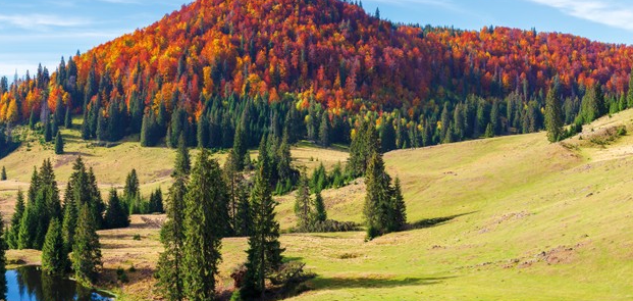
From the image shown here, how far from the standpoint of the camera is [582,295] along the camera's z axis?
176 feet

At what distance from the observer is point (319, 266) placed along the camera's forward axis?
77.0 meters

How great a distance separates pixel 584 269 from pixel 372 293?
20.5 meters

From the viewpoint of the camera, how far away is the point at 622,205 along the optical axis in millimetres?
76802

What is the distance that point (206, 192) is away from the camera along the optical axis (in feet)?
217

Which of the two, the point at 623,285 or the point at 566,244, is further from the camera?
the point at 566,244

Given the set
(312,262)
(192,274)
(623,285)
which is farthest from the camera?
(312,262)

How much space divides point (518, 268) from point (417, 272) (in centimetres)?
1132

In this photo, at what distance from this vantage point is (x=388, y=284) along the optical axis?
65.9 meters

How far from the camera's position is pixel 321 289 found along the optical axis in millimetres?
65437

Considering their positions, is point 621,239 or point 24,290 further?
point 24,290

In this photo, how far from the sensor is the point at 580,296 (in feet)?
175

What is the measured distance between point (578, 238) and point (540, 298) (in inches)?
684

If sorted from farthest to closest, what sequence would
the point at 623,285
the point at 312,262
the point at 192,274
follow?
the point at 312,262, the point at 192,274, the point at 623,285

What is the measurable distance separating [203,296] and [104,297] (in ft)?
59.0

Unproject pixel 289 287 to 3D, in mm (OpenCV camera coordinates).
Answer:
(-3143, 15594, 68212)

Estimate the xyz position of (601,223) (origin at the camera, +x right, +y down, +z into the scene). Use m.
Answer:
(32.24, 8.30, 70.80)

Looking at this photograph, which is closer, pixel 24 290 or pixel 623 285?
pixel 623 285

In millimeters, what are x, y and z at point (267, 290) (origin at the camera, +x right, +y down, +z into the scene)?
(-5745, 16078, 68562)

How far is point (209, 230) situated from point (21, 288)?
3114 centimetres

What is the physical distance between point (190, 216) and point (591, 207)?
51749 millimetres

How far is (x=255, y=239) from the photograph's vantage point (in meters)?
67.1

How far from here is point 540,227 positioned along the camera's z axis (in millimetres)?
78655
